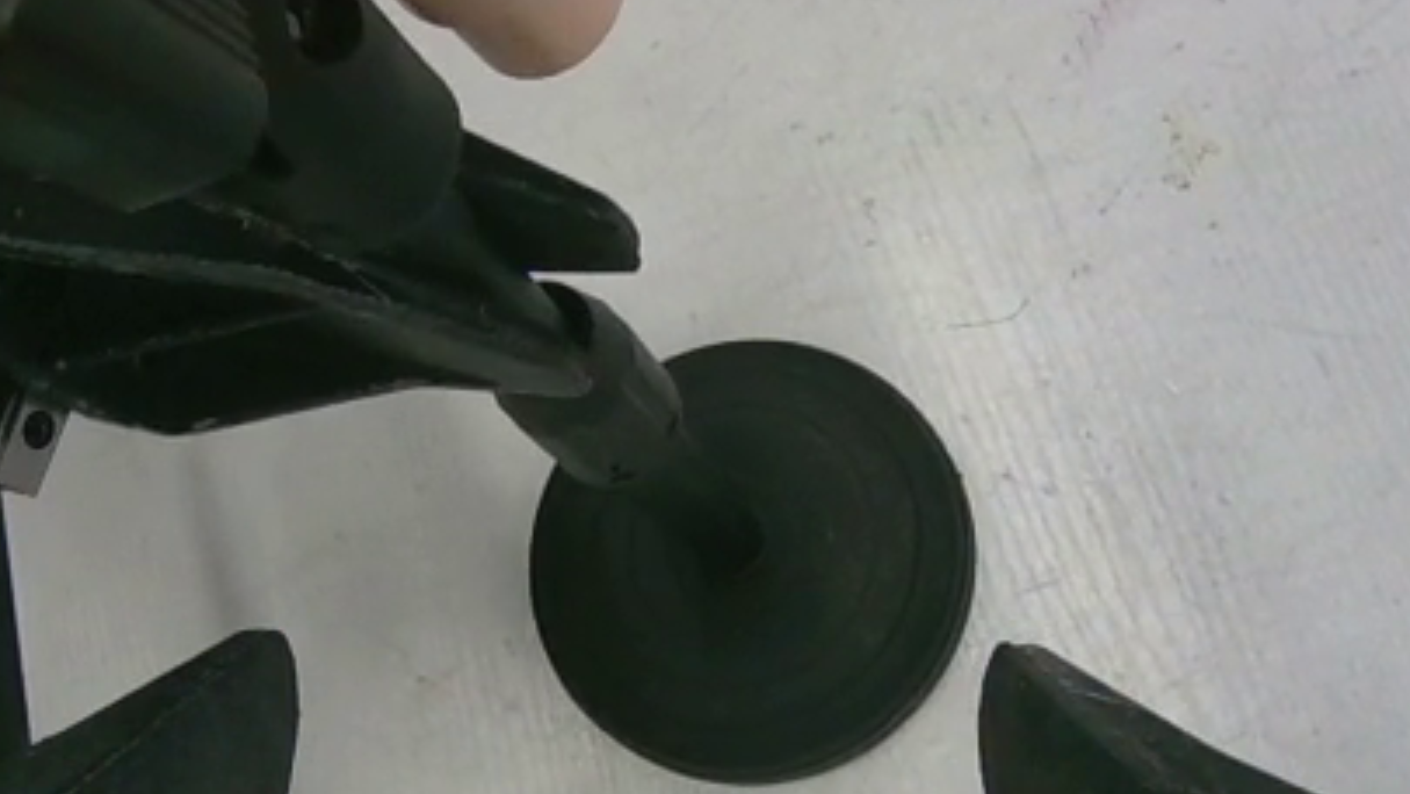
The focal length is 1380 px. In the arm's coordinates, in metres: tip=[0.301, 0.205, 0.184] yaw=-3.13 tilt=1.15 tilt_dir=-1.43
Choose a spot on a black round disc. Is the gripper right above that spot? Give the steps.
Black round disc: at (764, 673)
Going straight down, the gripper lands at: (858, 783)
Offset right in the image ≈ -0.021 m
Offset up in the image ≈ 0.025 m
Image right, in the arm's axes = (cos(yaw), sin(yaw)) = (cos(-3.13), sin(-3.13)) = (-1.000, -0.012)
Image up, in the arm's axes = (-sin(yaw), cos(yaw)) = (0.012, -1.000)
Move = offset right · image right + offset up · image up = -0.021 · (-1.000, -0.012) + 0.025 · (0.012, -1.000) = (0.021, -0.025) m
Target = tip + move = (0.301, 0.205) + (0.021, -0.025) = (0.322, 0.180) m
Length of the move = √(0.021² + (-0.025)²) = 0.033 m
Lined up (within 0.02 m)? 0.033 ≥ 0.02, so no
